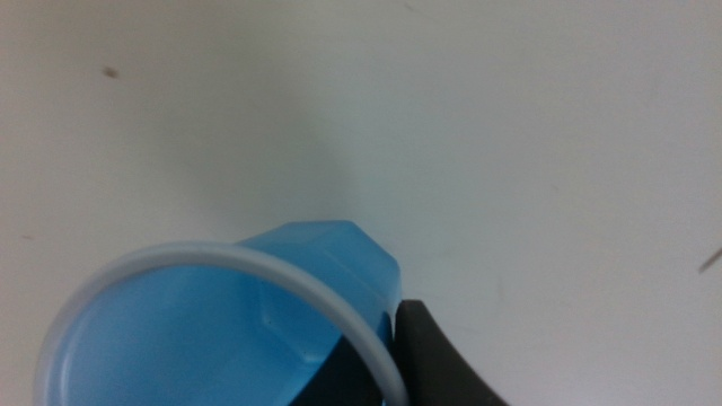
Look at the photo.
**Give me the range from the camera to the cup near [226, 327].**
17.1 centimetres

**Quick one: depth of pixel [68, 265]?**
20.4 centimetres

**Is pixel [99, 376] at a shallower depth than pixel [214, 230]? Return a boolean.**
true

